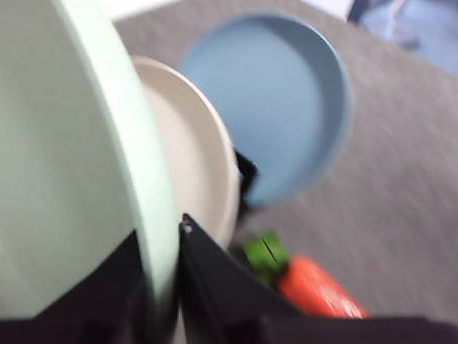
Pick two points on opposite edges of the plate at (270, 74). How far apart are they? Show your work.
True span ≈ 18.5 cm
Edges: (236, 18), (317, 176)
Apparent span = sqrt((317 - 236)^2 + (176 - 18)^2) = 178 px
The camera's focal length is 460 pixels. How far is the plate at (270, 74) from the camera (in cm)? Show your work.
Distance = focal length * true span / apparent span = 460 * 18.5 / 178 = 47.8 cm
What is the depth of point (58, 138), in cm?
17.6
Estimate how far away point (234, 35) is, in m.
0.495
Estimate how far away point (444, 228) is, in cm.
53.0
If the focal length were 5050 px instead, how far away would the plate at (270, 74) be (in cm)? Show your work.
Distance = focal length * true span / apparent span = 5050 * 18.5 / 178 = 524.9 cm
